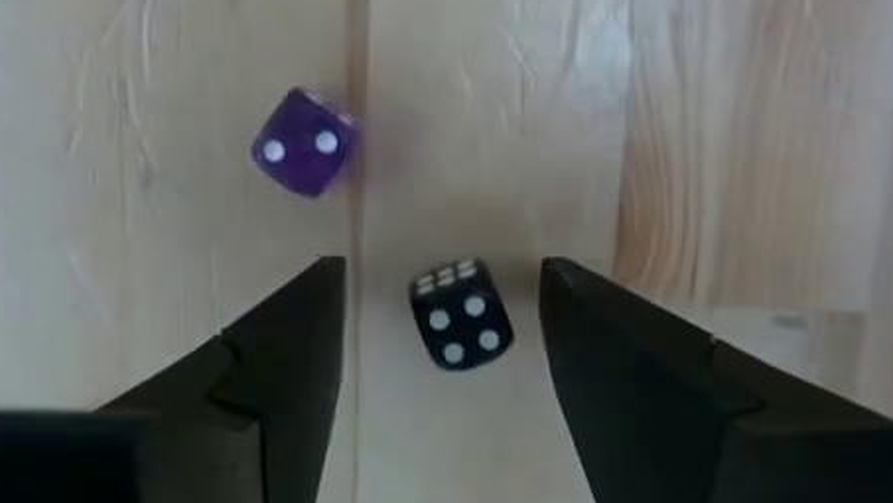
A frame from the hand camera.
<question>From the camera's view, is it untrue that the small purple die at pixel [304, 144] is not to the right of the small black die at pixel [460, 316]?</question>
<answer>no</answer>
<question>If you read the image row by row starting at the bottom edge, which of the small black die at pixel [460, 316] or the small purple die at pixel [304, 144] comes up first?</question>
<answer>the small black die</answer>
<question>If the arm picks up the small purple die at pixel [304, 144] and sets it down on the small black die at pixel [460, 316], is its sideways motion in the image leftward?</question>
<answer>no</answer>
